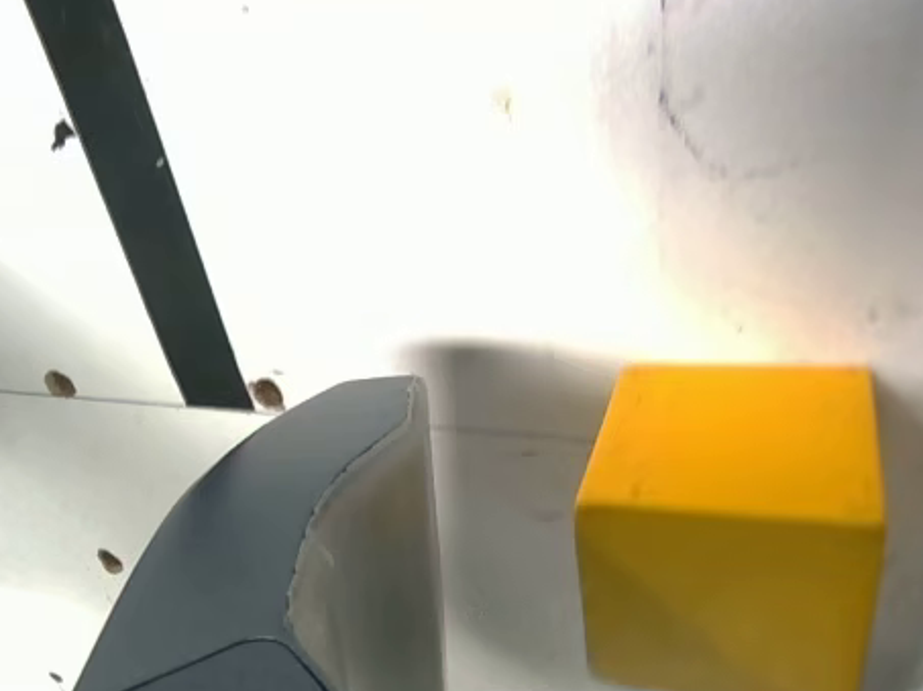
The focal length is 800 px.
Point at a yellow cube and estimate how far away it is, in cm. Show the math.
Location: (734, 528)
Endpoints: (575, 534), (882, 546)
Span in the image = √((882 - 575)² + (546 - 534)²) = 307 px
True span ≈ 3.9 cm
Distance = focal length × true span / span in the image = 800 × 3.9 / 307 = 10.2 cm
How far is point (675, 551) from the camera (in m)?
0.111
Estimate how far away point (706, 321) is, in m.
0.133
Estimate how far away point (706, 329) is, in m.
0.133
